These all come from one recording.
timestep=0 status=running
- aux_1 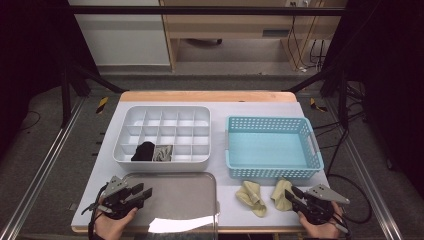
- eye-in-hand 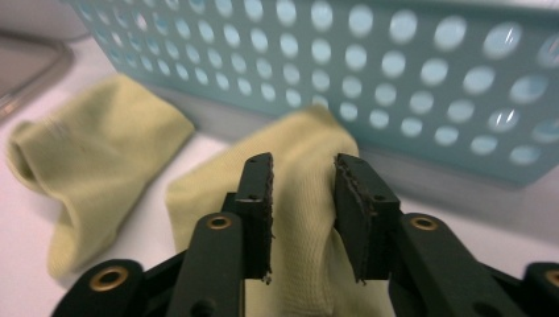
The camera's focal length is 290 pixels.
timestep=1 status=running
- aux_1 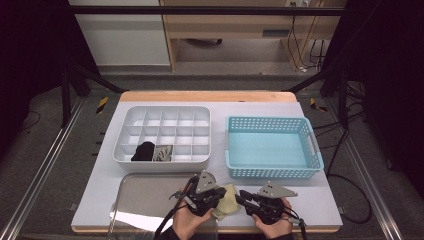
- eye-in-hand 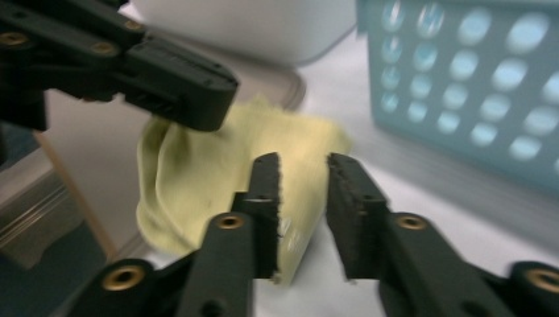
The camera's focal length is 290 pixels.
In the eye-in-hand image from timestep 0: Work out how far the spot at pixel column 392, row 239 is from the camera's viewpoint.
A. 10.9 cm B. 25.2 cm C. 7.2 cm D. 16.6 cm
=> C. 7.2 cm
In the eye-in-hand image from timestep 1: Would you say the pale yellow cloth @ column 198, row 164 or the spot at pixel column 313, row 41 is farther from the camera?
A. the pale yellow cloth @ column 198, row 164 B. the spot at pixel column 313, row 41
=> B. the spot at pixel column 313, row 41
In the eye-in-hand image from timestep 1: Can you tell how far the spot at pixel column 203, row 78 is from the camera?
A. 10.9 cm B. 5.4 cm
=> A. 10.9 cm
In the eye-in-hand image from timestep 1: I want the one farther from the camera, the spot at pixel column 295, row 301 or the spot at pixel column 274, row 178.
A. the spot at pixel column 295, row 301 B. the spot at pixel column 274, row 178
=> A. the spot at pixel column 295, row 301
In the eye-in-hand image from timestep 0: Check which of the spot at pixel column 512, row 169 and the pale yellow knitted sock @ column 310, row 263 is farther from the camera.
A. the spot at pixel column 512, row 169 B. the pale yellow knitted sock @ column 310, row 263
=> A. the spot at pixel column 512, row 169
